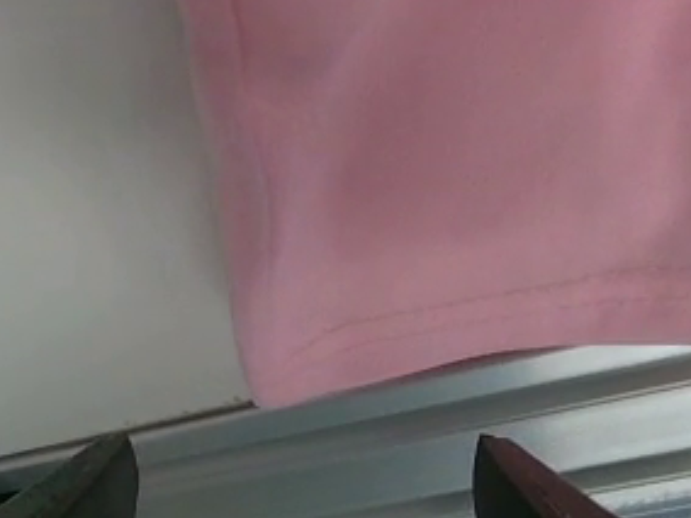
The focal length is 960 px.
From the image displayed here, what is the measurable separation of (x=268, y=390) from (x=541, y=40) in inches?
3.76

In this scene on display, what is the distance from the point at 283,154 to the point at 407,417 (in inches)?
2.95

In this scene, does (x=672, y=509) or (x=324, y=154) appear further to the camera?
(x=672, y=509)

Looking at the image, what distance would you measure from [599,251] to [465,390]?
0.048 meters

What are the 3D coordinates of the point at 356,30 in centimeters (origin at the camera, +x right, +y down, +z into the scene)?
(0.2, -4.3, 18.6)

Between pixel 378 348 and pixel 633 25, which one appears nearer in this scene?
pixel 633 25

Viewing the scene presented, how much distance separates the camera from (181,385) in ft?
0.773

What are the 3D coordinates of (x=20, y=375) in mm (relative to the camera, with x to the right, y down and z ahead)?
(-82, 30, 237)

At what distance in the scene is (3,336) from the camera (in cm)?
23.1

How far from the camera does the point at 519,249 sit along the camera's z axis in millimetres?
206

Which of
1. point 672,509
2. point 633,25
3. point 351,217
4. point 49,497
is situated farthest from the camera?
point 672,509

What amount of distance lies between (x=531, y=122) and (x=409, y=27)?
0.102 feet

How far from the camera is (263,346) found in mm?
215

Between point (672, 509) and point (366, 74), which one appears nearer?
point (366, 74)

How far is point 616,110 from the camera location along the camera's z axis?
7.54 inches

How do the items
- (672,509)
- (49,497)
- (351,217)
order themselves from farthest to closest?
(672,509) > (351,217) > (49,497)

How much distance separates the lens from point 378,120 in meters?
0.195

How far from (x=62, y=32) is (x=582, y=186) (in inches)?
4.28

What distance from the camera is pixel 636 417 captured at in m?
0.227

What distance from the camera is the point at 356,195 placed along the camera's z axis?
0.669 ft

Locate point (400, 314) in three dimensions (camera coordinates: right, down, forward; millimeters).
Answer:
(12, 13, 213)

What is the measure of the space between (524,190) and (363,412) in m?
0.070

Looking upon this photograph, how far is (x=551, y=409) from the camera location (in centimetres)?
22.9
